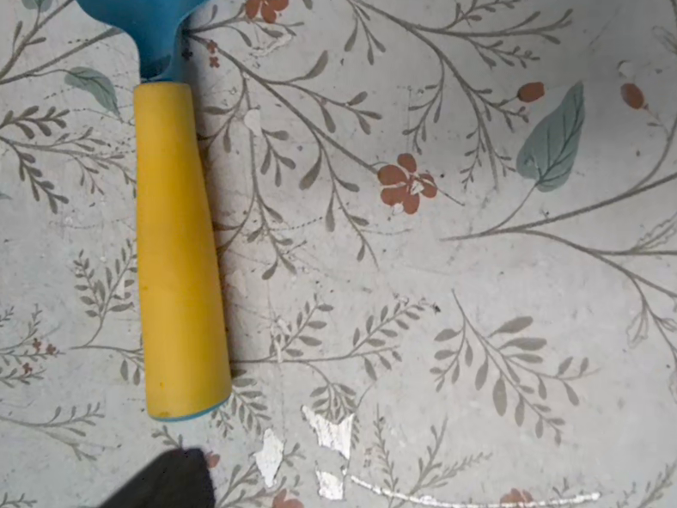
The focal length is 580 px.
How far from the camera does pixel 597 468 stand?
0.18 m

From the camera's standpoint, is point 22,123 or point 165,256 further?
point 22,123

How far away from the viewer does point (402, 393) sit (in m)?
0.21

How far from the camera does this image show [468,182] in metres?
0.19

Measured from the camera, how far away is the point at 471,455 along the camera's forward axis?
0.20m

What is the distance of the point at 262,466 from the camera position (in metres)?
0.24

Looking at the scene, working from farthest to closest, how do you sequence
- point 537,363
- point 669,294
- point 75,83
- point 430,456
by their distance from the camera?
1. point 75,83
2. point 430,456
3. point 537,363
4. point 669,294

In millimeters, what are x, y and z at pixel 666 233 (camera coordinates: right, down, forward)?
(101, -5, 162)

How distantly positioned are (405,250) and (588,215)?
0.205 ft

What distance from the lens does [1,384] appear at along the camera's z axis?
0.911ft

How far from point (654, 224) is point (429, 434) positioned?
10.0cm

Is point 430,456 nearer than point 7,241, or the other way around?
point 430,456

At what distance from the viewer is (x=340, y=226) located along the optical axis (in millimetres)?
207

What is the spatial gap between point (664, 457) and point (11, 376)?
0.25 m

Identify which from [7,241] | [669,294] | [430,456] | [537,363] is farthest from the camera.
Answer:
[7,241]

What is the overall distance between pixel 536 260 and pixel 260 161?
0.10 m

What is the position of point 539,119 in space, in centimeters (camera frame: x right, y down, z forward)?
(6.4, -3.9, 17.2)

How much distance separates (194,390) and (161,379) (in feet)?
0.04

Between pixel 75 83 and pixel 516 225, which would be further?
pixel 75 83

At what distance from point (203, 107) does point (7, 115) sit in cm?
8.5

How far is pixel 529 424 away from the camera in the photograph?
192 mm

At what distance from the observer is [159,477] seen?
9.8 cm

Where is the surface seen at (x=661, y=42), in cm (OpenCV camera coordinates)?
(9.7, -5.9, 15.2)
